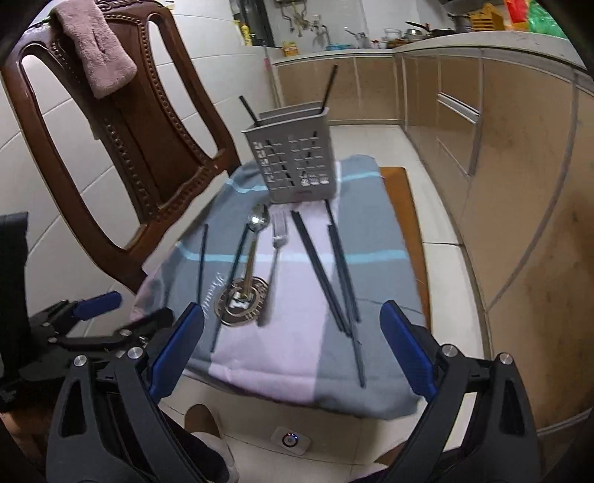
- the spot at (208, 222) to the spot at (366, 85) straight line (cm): 209
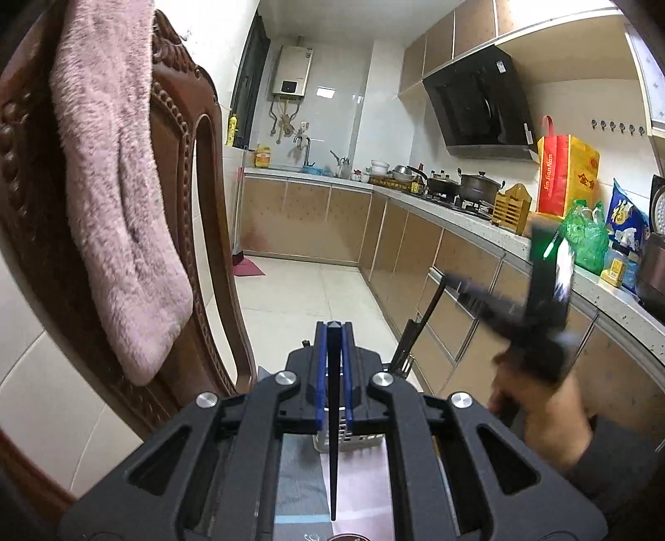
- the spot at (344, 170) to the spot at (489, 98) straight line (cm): 148
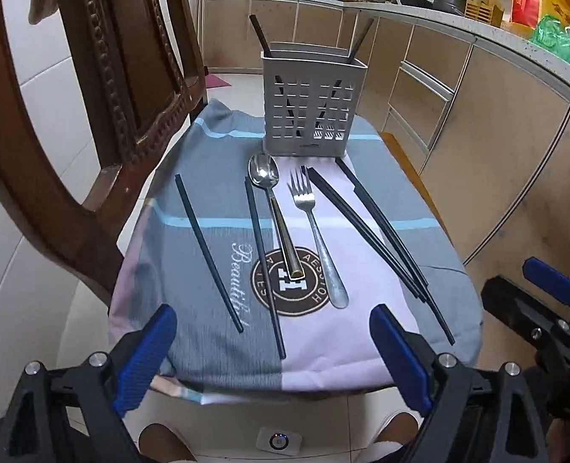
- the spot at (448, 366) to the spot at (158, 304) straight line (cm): 22
